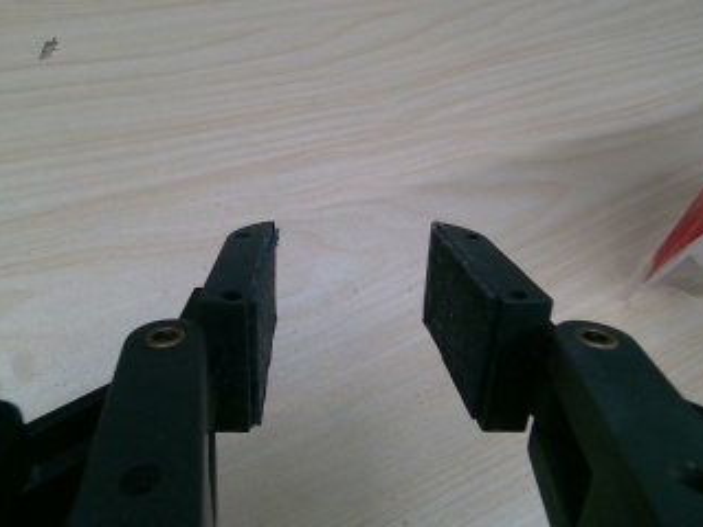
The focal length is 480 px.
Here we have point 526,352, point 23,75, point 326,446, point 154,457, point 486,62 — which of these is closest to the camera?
point 154,457

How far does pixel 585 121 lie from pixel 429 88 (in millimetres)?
80

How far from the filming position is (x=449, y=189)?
0.20m

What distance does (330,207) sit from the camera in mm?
185

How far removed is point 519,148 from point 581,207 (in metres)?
0.04

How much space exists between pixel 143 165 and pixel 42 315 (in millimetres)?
67

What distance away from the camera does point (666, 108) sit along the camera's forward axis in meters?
0.26

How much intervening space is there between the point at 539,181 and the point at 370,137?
0.08 m

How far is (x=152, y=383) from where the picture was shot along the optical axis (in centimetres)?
6.3

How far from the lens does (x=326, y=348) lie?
0.15 metres

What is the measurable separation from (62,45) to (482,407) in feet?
0.75

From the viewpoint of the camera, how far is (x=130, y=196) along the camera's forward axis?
0.558ft

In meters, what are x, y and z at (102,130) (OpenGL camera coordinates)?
(-0.100, 0.053, -0.184)

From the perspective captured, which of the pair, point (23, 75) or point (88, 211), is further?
point (23, 75)

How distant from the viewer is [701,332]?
0.19 meters

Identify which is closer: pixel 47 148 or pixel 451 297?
pixel 451 297

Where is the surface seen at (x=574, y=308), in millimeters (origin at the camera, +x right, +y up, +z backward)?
(82, -17, -182)

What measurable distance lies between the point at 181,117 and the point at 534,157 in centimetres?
15.7

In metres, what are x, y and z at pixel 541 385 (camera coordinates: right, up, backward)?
(0.031, -0.020, -0.080)

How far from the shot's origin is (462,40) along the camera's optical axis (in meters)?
0.26

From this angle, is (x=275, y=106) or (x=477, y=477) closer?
(x=477, y=477)

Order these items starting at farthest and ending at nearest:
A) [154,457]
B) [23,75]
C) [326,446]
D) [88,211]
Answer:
[23,75] > [88,211] > [326,446] > [154,457]

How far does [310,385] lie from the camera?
0.482ft
